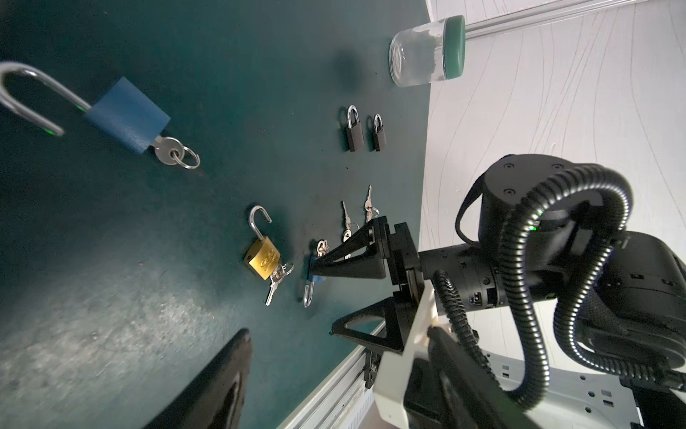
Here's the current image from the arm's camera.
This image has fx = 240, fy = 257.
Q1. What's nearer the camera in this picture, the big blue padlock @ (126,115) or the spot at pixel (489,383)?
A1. Should be the spot at pixel (489,383).

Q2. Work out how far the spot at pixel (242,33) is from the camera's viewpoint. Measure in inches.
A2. Approximately 6.8 inches.

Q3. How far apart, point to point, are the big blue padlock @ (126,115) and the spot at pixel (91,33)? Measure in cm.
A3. It's about 3.6 centimetres.

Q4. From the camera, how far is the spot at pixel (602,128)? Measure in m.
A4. Around 0.575 metres.

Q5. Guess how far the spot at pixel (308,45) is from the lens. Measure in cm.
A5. The camera is 23.7 centimetres from the spot at pixel (308,45).

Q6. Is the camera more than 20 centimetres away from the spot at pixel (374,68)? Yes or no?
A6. Yes

